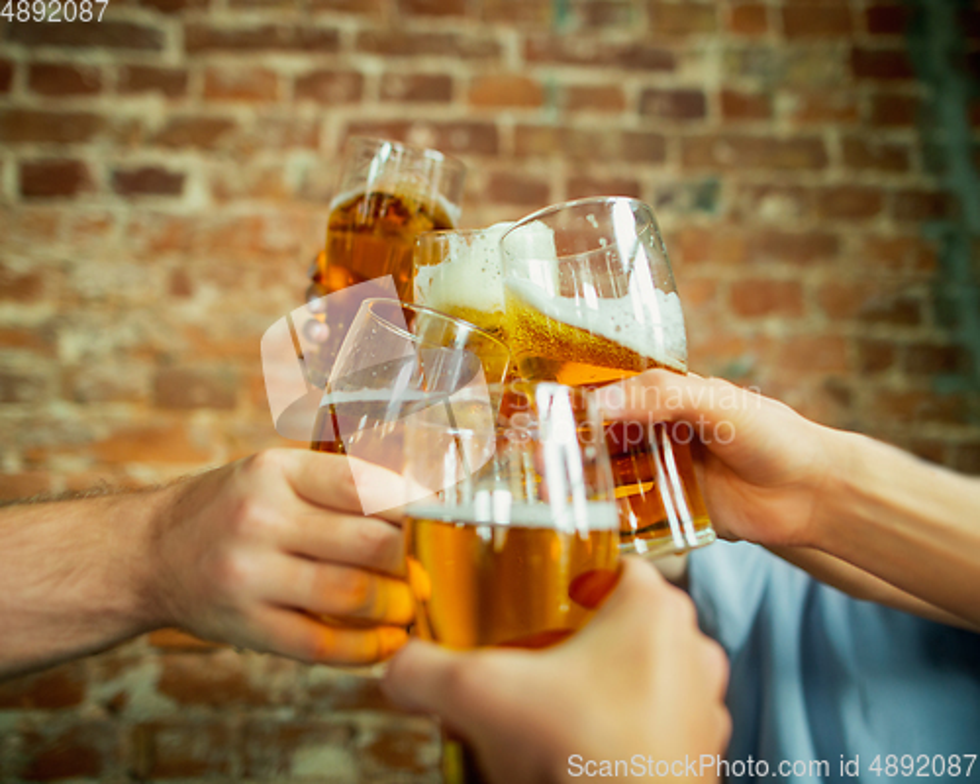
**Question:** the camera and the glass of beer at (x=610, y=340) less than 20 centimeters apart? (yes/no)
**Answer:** No

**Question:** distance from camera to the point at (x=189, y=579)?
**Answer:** 27.8 centimeters

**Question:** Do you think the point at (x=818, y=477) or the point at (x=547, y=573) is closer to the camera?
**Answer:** The point at (x=547, y=573)

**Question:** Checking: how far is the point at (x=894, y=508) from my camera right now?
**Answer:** 33.3 centimeters

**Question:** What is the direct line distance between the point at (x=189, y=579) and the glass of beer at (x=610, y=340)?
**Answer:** 18.7 centimeters

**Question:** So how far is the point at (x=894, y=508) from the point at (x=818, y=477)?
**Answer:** 3.7 centimeters

